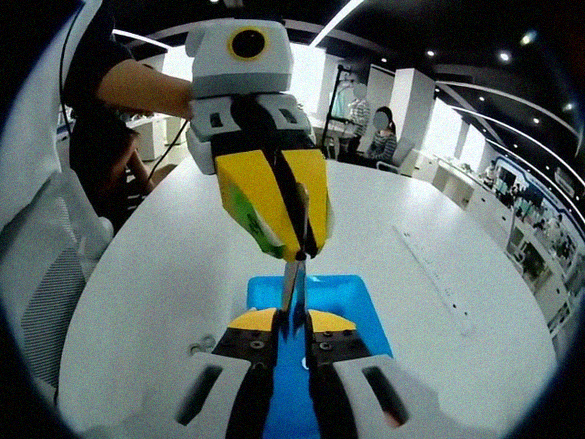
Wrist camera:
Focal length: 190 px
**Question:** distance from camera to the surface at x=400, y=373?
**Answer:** 1.7 inches

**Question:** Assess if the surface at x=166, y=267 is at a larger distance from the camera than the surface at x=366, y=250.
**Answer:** no

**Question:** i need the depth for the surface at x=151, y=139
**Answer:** 90.0 inches

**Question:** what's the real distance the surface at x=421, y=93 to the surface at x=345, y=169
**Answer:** 160.2 inches

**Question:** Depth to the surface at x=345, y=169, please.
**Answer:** 27.6 inches

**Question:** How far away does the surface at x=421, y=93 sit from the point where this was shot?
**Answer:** 106.0 inches

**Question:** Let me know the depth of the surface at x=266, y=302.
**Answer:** 7.5 inches

